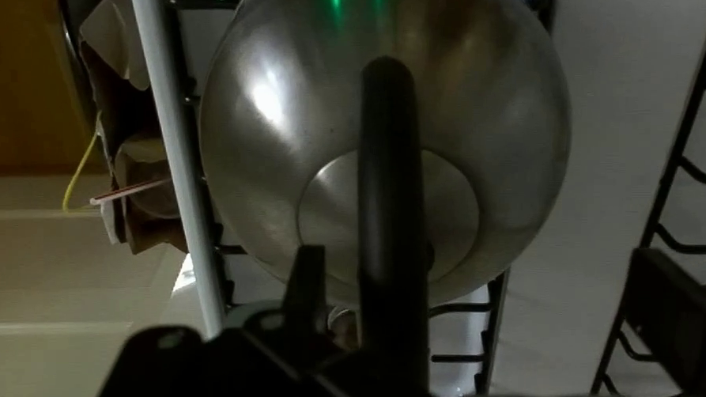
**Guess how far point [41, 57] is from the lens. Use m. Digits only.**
1.373

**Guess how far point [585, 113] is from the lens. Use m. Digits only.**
0.389

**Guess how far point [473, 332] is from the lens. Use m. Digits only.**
0.507

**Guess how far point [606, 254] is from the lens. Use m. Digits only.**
0.455

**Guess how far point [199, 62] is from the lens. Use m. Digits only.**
0.368

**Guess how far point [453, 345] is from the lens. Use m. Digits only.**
0.516

